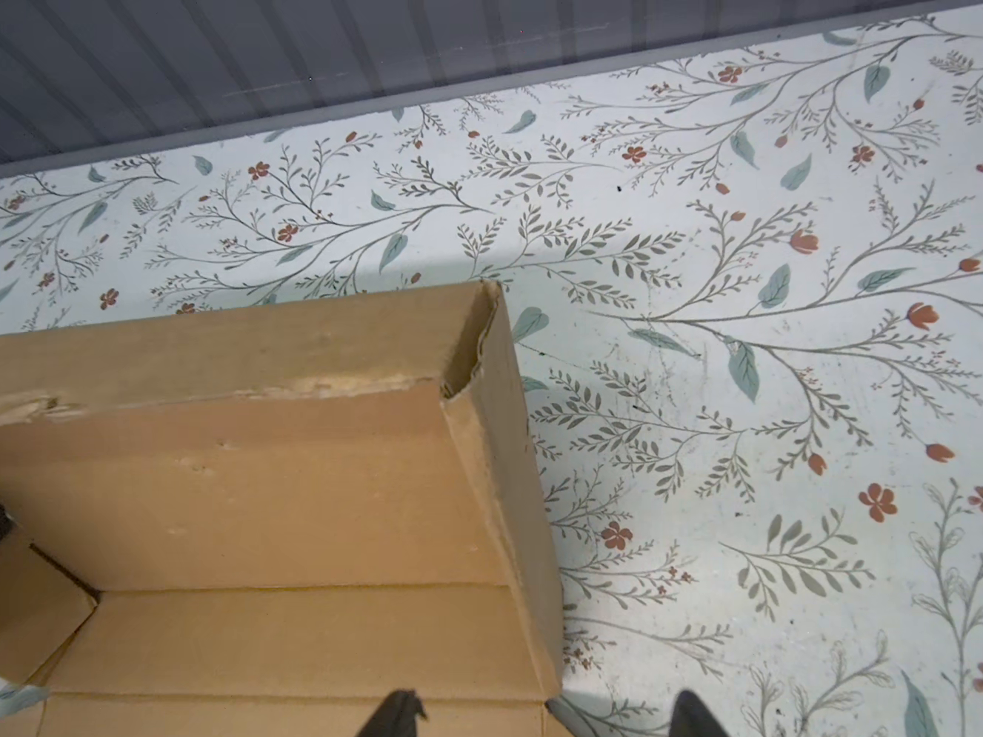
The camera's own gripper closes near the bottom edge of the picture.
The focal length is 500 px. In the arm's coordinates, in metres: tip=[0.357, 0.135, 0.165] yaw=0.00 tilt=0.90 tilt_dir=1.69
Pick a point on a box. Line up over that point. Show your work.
Box: at (274, 470)
Going straight down, the gripper lands at: (589, 689)
Gap right in the image ≈ -0.122 m
Gap up in the image ≈ 0.081 m
Image right, in the arm's axes = (cos(yaw), sin(yaw)) = (cos(0.00), sin(0.00)) = (1.000, 0.000)
Image up, in the arm's axes = (-sin(yaw), cos(yaw)) = (0.000, 1.000)
Move = gap right · image right + gap up · image up = -0.122 · (1.000, 0.000) + 0.081 · (0.000, 1.000) = (-0.122, 0.081) m
New position = tip + move = (0.357, 0.135) + (-0.122, 0.081) = (0.235, 0.216) m
Length of the move = √((-0.122)² + 0.081²) = 0.146 m
Lined up before moving (within 0.02 m)? 0.146 ≥ 0.02, so no
